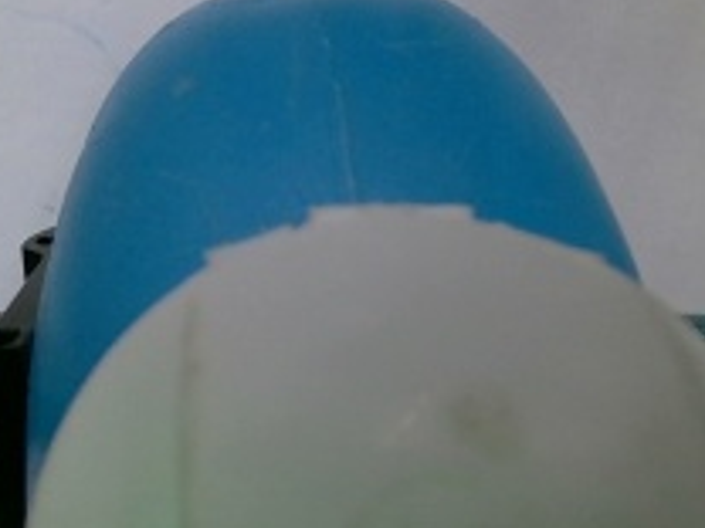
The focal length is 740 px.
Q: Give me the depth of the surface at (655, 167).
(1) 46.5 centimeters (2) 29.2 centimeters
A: 2
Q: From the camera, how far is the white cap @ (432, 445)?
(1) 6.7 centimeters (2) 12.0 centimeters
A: 1
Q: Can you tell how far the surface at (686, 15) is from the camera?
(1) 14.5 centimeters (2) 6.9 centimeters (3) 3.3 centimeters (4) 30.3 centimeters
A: 4
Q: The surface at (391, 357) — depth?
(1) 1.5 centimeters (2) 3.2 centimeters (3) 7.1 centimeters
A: 3
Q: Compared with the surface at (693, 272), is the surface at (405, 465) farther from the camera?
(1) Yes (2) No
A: 2
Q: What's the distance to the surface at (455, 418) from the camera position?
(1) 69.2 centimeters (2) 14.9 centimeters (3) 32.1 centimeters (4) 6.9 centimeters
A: 4
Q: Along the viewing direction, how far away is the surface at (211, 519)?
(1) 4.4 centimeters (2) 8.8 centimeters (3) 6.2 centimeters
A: 3
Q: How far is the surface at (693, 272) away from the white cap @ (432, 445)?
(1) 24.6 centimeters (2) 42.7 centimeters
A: 1
